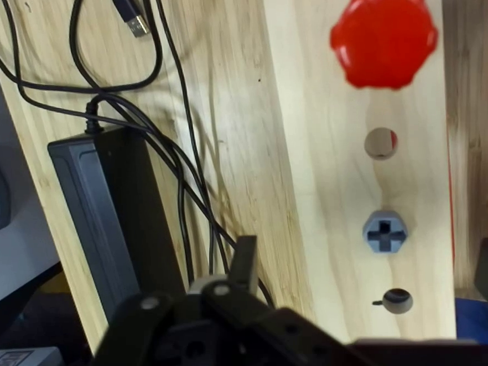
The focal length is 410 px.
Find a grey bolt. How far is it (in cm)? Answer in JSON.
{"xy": [384, 232], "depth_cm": 18.5}
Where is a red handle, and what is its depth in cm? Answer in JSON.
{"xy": [384, 44], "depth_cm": 9.1}
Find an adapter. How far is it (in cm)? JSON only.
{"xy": [125, 215], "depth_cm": 29.8}
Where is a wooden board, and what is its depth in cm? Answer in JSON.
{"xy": [333, 185], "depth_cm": 18.6}
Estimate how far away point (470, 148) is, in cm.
28.2
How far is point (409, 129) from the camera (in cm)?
17.1
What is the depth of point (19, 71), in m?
0.315
